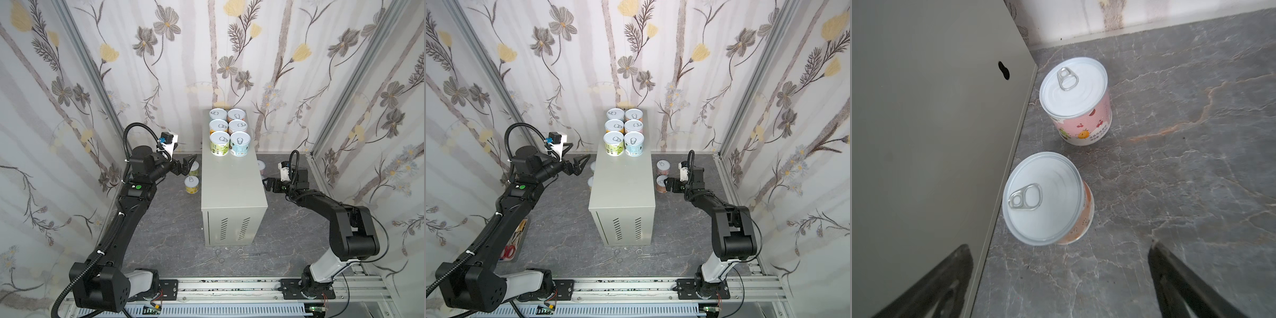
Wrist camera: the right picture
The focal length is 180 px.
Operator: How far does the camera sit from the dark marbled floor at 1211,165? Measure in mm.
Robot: 180 mm
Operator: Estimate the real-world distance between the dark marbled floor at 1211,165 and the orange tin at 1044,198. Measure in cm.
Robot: 16.6 cm
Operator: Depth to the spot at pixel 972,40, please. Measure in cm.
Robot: 18.3 cm
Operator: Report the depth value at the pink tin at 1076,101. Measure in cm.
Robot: 18.6 cm
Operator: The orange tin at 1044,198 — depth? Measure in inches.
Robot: 6.4 in
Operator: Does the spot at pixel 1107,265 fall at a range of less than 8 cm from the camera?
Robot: no
